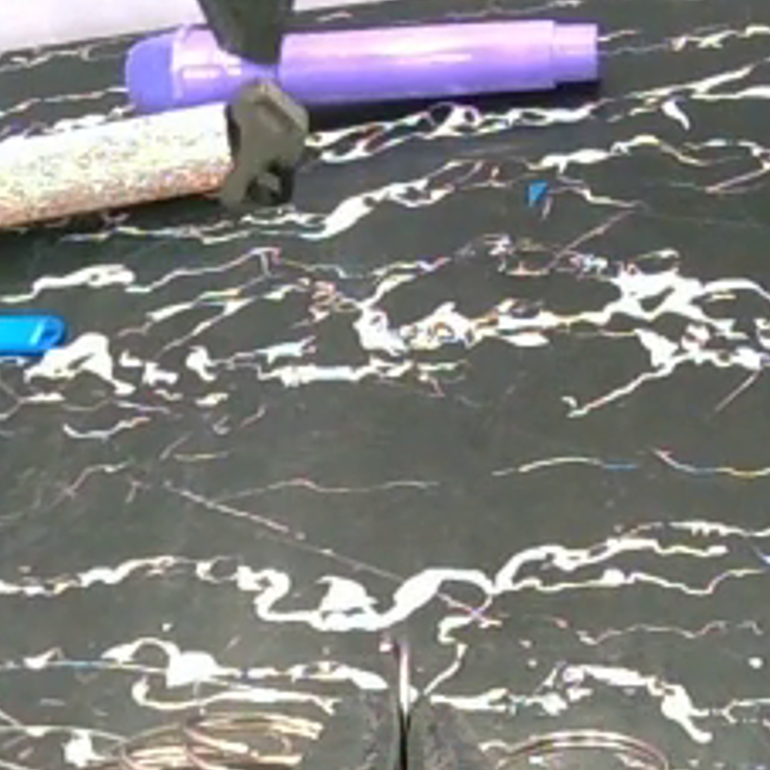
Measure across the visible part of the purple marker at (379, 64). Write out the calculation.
True size ≈ 22.9 cm
Edge pixels: (126, 70), (594, 60)
Size in pixels = √((594 - 126)² + (70 - 60)²) = 468 px
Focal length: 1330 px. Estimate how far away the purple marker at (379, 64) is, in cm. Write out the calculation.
Depth = focal length × true size / size in pixels = 1330 × 22.9 / 468 = 65.1 cm
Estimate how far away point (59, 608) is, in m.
0.516
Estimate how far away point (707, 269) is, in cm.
55.1
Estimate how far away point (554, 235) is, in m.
0.581
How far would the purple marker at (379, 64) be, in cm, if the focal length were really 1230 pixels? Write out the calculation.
Depth = focal length × true size / size in pixels = 1230 × 22.9 / 468 = 60.2 cm
